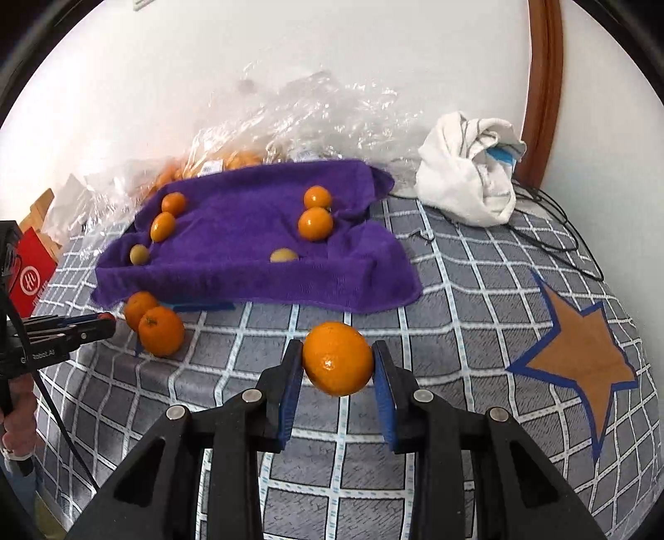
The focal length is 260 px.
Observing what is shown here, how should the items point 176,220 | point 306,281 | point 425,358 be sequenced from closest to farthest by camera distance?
point 425,358 < point 306,281 < point 176,220

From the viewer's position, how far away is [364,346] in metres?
0.110

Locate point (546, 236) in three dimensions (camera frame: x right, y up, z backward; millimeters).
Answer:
(287, 63, -261)

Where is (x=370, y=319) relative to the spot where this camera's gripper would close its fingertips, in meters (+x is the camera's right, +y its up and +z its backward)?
(0.024, 0.008, -0.065)

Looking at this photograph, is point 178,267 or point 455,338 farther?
point 178,267

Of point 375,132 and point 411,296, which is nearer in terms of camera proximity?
point 411,296

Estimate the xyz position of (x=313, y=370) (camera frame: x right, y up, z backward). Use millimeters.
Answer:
(-10, -37, -104)

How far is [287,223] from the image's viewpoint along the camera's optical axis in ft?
0.904

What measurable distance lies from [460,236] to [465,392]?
0.178m

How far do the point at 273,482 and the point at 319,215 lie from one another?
22.4 cm

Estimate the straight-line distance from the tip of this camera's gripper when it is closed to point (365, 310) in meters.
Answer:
0.072

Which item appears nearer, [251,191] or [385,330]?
[385,330]

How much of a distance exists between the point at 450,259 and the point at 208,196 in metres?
0.345

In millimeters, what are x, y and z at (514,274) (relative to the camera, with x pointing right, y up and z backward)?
(177, 8, -212)

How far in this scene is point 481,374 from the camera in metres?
0.148

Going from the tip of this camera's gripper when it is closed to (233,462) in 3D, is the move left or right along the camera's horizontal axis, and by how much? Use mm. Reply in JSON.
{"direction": "left", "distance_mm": 27}

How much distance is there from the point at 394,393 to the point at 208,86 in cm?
57.6

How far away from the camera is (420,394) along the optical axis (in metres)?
0.077

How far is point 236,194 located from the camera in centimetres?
34.0

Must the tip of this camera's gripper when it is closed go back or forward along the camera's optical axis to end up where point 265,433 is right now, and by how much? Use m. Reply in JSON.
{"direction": "back", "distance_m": 0.064}

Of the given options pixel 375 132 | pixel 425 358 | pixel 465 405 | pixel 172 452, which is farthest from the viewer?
pixel 375 132

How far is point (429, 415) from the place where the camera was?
0.221ft

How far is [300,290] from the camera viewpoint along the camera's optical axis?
200 millimetres

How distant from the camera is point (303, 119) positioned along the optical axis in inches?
14.56

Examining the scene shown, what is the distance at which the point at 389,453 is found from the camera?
0.410 feet

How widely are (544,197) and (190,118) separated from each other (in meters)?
0.738

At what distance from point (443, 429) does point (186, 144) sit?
24.61 inches
